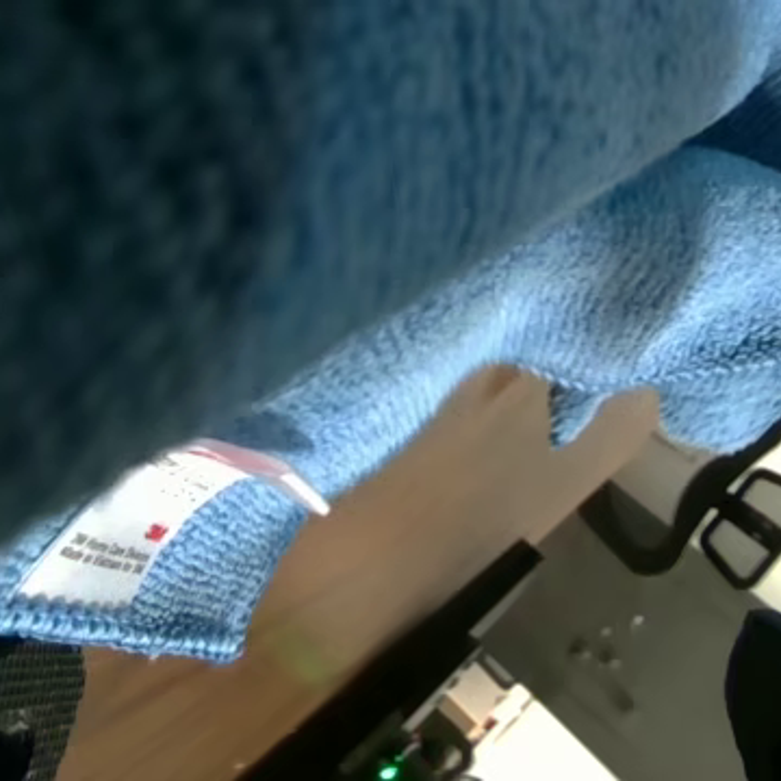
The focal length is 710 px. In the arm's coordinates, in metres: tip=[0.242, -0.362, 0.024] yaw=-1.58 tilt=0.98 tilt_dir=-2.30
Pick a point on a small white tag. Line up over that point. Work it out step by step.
Small white tag: pixel (98, 556)
Where the gripper would land: (240, 497)
Error right in the picture ≈ -0.019 m
Error up in the picture ≈ 0.013 m, ignoring height (the point only appears below the landing spot because of the viewpoint)
Picture right, in the arm's axes = (cos(yaw), sin(yaw)) = (cos(-1.58), sin(-1.58)) = (-0.009, -1.000)
Picture up, in the arm's axes = (-sin(yaw), cos(yaw)) = (1.000, -0.009)
Move = error right * picture right + error up * picture up = -0.019 * (-0.009, -1.000) + 0.013 * (1.000, -0.009) = (0.013, 0.019) m
Goal = tip + move = (0.242, -0.362) + (0.013, 0.019) = (0.255, -0.343) m
Length of the move = sqrt(0.013^2 + 0.019^2) = 0.023 m
Lined up before the move (within 0.02 m)? 0.023 >= 0.02, so no
